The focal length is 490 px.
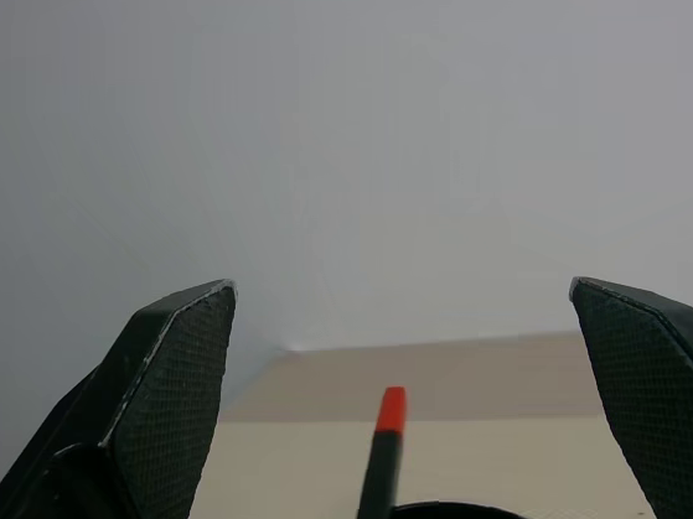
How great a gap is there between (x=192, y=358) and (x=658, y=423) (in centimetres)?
7.3

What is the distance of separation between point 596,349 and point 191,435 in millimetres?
74

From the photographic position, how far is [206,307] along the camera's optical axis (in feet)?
0.29

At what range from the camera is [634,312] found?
7.6 centimetres

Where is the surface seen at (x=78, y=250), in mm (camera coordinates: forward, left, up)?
(769, 418, 14)

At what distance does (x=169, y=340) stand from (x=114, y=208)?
760 mm

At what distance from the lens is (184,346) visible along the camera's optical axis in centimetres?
7.6

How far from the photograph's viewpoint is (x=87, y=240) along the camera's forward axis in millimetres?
765

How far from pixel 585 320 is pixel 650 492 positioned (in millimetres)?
32

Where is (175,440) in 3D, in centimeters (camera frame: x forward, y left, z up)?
(7.1, 2.5, -2.6)

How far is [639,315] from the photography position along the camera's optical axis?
0.07 m

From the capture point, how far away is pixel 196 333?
82 mm

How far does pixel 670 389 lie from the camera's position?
0.224 ft

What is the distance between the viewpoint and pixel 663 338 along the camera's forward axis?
69mm

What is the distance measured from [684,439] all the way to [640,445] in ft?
0.04

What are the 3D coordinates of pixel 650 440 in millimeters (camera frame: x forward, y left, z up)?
(74, -47, -28)

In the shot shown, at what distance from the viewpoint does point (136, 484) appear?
61 mm
